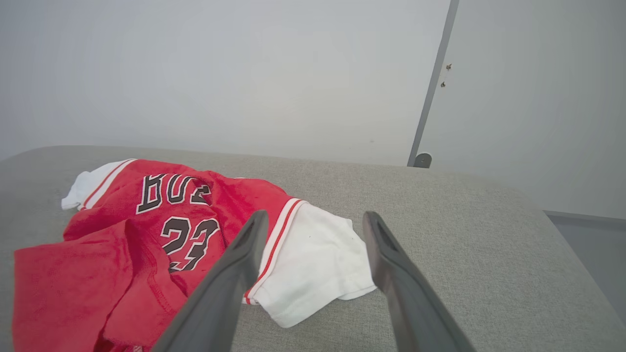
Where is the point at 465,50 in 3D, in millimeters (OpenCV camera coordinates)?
(338, -277, 527)

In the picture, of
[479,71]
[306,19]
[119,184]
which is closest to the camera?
[119,184]

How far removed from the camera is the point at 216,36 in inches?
19.82

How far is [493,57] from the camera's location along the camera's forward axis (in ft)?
1.728

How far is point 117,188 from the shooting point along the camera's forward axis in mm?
306

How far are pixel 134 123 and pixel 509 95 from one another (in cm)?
97.5

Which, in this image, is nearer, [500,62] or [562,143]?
[500,62]

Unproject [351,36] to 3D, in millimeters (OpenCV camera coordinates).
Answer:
(77, -274, 477)

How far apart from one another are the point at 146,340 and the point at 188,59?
0.554 m

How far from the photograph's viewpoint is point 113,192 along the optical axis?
30.3 centimetres

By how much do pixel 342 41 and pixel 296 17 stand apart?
9.9 centimetres

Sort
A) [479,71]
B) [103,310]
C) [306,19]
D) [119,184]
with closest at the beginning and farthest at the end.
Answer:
[103,310], [119,184], [306,19], [479,71]

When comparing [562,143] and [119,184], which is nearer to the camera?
[119,184]

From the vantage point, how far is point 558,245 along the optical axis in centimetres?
30.3

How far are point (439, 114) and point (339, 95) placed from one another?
27.5cm

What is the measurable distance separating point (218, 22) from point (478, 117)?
64.6 cm

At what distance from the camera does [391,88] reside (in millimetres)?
531

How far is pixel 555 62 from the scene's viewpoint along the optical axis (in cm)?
51.2

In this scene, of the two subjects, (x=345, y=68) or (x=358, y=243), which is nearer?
(x=358, y=243)

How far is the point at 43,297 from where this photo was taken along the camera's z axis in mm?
195

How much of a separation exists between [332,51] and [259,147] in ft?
1.012

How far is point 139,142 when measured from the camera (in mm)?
706

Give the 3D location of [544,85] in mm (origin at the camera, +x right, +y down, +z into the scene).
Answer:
(538, -210, 543)
